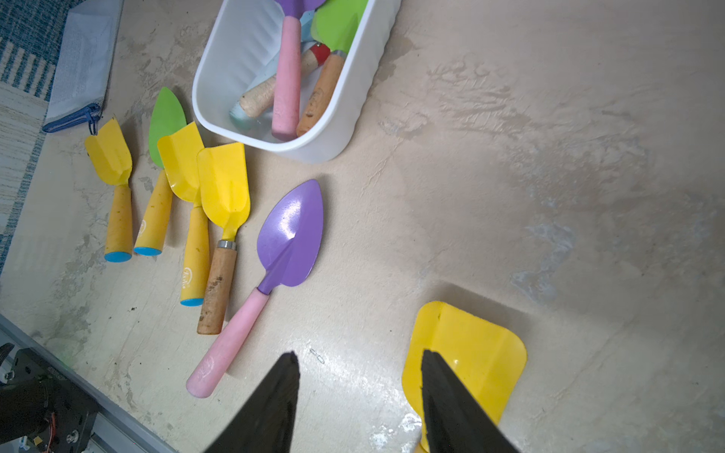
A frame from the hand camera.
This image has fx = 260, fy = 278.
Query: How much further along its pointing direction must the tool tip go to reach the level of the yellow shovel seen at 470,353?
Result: Depth-wise, along the approach, the yellow shovel seen at 470,353 lies in front of the fingers by 6.7 cm.
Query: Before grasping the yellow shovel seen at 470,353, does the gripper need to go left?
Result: no
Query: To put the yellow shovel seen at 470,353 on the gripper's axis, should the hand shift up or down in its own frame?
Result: In the gripper frame, the vertical direction toward the yellow shovel seen at 470,353 is down.
